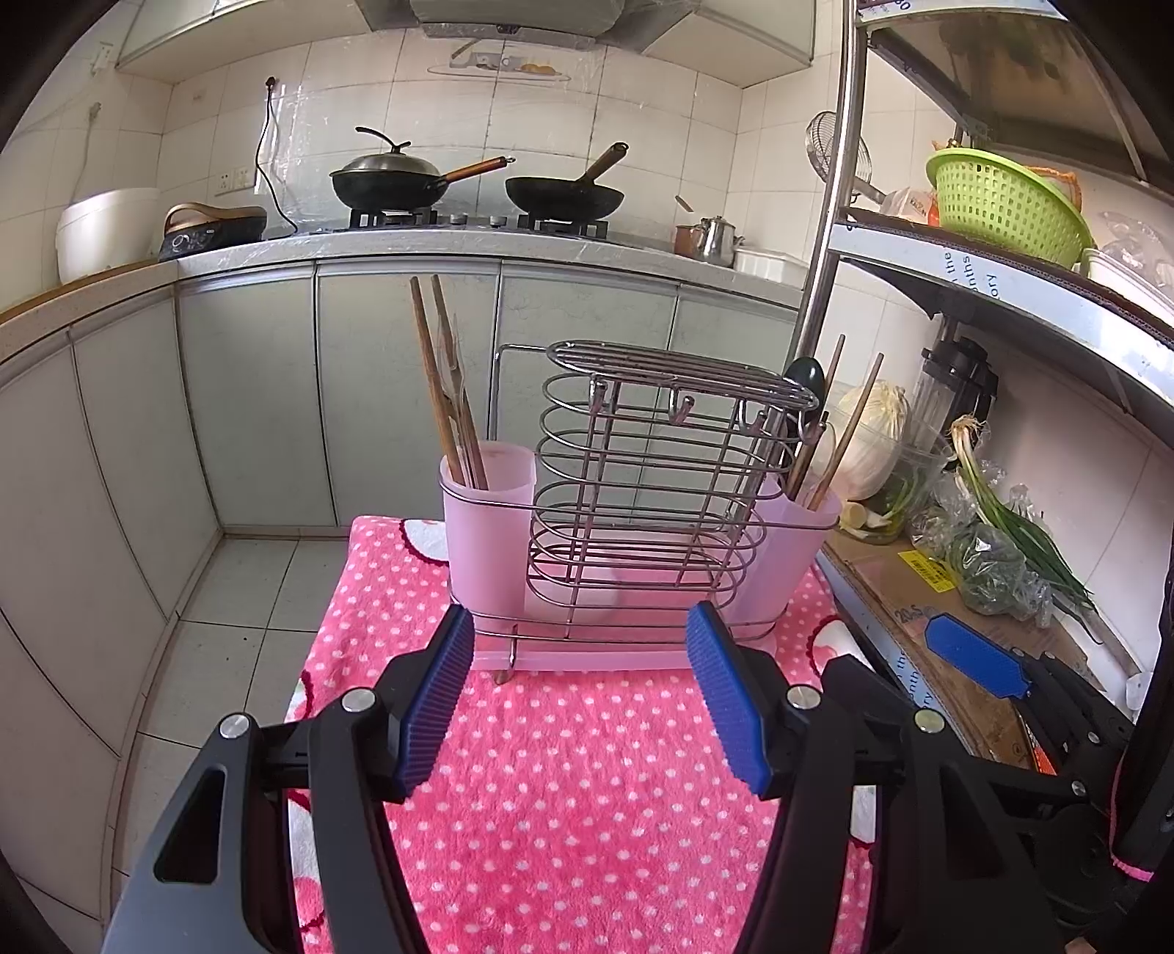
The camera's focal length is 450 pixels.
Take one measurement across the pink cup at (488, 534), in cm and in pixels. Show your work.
True size: about 12.0 cm
Edges: (488, 442), (488, 616)
Apparent size = 616 - 442 = 174 px
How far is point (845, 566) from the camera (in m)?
0.48
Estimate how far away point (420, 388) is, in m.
0.93
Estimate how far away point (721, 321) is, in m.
1.00
